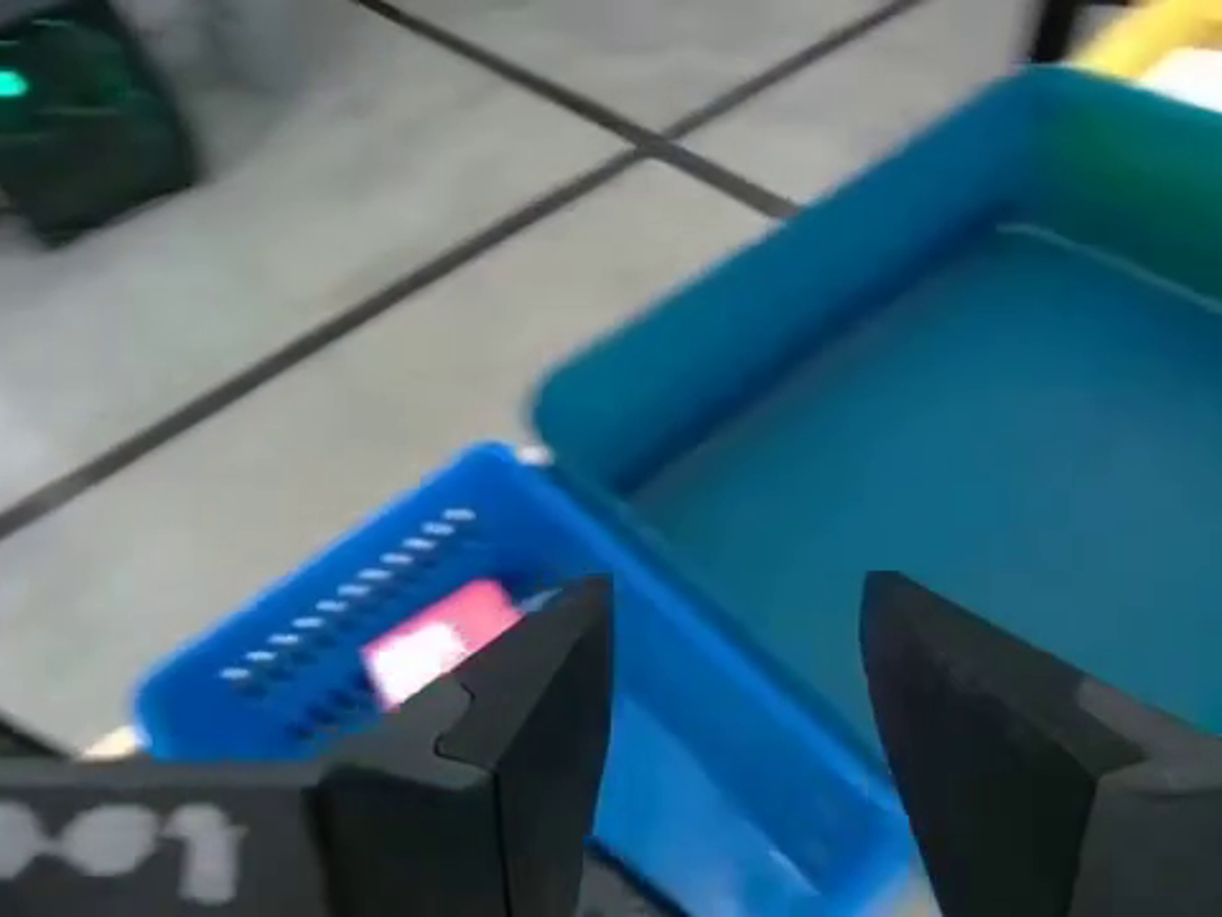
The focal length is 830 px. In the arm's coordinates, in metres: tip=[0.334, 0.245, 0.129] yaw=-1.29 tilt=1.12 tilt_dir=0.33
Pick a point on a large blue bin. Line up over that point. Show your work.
Large blue bin: pixel (747, 811)
Spot straight below the gripper: (766, 909)
Gap right in the picture ≈ -0.003 m
Gap up in the picture ≈ 0.022 m
Picture right, in the arm's axes = (cos(yaw), sin(yaw)) = (cos(-1.29), sin(-1.29)) = (0.277, -0.961)
Picture up, in the arm's axes = (-sin(yaw), cos(yaw)) = (0.961, 0.277)
Move = gap right × picture right + gap up × picture up = -0.003 × (0.277, -0.961) + 0.022 × (0.961, 0.277) = (0.020, 0.009) m
Goal = tip + move = (0.334, 0.245) + (0.020, 0.009) = (0.354, 0.254) m
Length of the move = √(0.020² + 0.009²) = 0.022 m
Already lined up (within 0.02 m)? 0.022 ≥ 0.02, so no
